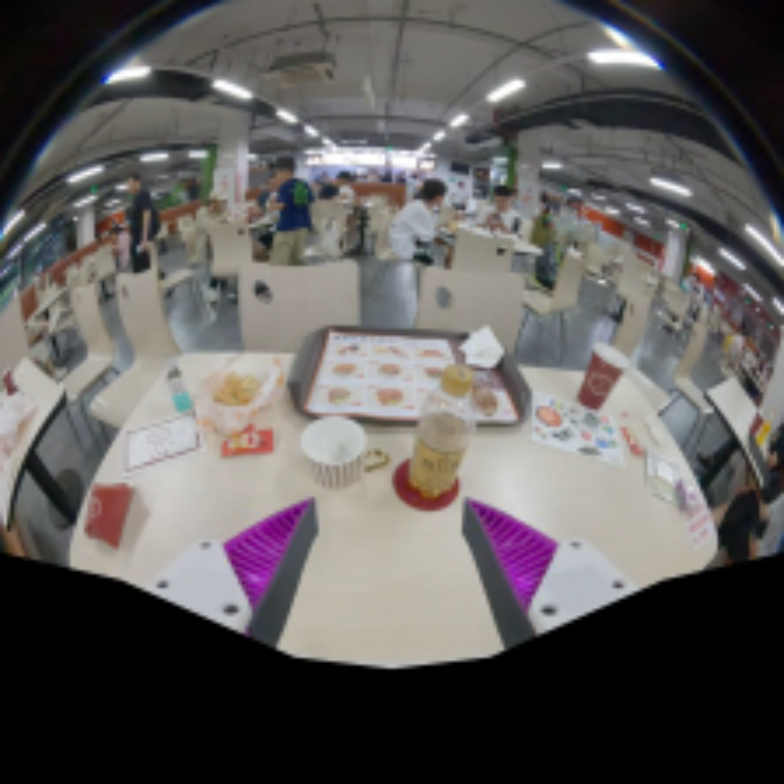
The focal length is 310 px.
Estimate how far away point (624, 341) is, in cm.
122.3
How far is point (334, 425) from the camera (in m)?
0.395
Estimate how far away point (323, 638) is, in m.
0.224
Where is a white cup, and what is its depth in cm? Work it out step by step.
Location: (337, 446)
Edge pixels: (334, 418), (334, 488)
Apparent size = 488 - 418 = 70 px
Physical size: about 9.1 cm
Depth = focal length * physical size / apparent size = 310 * 9.1 / 70 = 40.3 cm
